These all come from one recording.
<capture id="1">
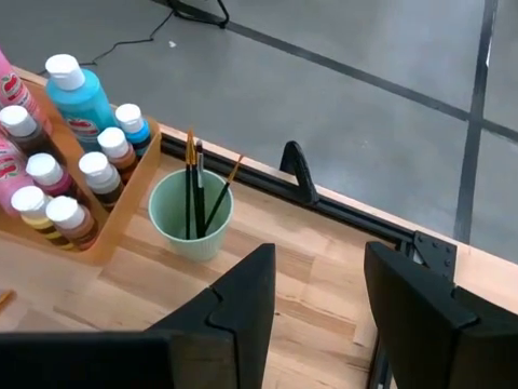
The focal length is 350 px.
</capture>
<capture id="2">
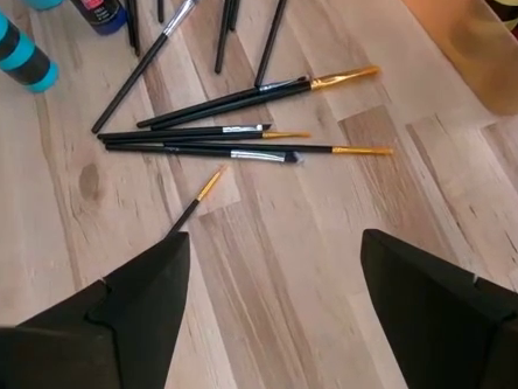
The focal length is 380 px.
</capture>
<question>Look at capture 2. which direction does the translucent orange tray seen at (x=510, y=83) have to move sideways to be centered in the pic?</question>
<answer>left</answer>
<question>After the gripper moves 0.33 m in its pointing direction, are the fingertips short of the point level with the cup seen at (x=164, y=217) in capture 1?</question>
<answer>no</answer>
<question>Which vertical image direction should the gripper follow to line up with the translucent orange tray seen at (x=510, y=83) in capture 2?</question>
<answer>up</answer>
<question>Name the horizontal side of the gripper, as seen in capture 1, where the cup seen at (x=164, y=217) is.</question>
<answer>left</answer>
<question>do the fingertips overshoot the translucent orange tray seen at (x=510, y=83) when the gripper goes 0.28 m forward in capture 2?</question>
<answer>yes</answer>
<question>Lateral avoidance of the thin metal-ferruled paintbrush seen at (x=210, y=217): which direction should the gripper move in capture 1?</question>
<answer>right</answer>
